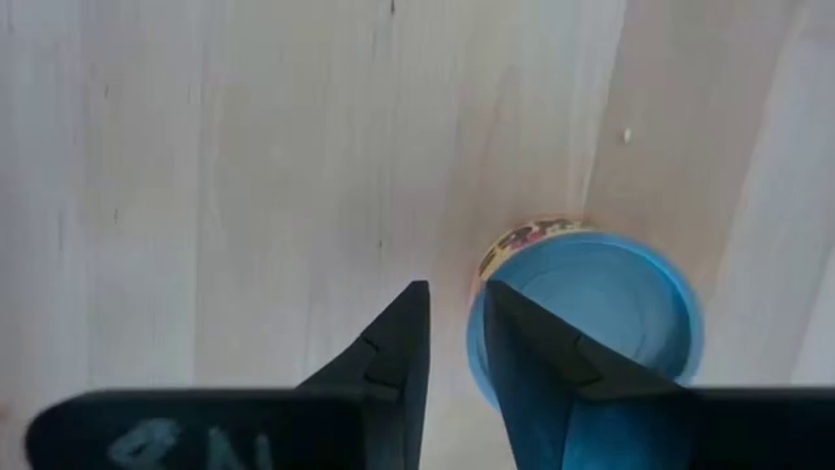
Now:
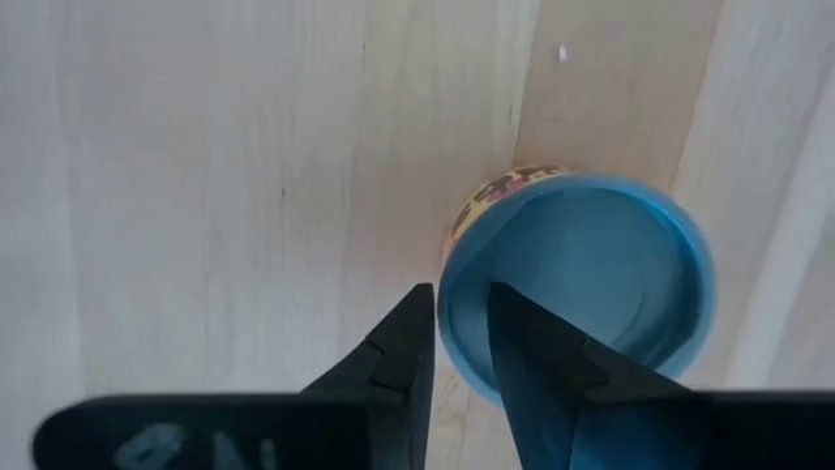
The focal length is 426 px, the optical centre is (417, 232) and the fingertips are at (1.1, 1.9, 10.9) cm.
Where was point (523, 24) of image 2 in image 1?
[593, 111]
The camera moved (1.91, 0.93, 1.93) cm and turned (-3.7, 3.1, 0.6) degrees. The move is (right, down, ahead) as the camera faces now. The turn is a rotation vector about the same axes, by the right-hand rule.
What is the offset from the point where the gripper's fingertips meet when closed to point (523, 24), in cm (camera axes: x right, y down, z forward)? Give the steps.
Match in image 1: (593, 111)
Lens distortion: small
Corrected for the turn = (593, 111) rotated by (3.7, -3.1, -0.6) degrees = (568, 82)
Shift in y = 82 − 24 = 58 px
Pixels from centre = 82 − 232 = -150 px
Depth = (focal length × move down − pixels from centre × move ahead) / shift = (426 × 0.93 − (-150) × 1.93) / 58 = (396.18 − (-289.5)) / 58 = 685.68 / 58 = 11.8 cm
Right of the camera = (x − centre x) × depth / focal length = (523 − 417) × 11.8 / 426 = 2.9 cm
Down from the camera = (y − centre y) × depth / focal length = (24 − 232) × 11.8 / 426 = -5.8 cm
From the fingertips = (right, down, depth) − fingertips = (2.9, -5.8, 11.8) − (1.1, 1.9, 10.9) = (1.8, -7.7, 0.9) cm
Between the fingers? no
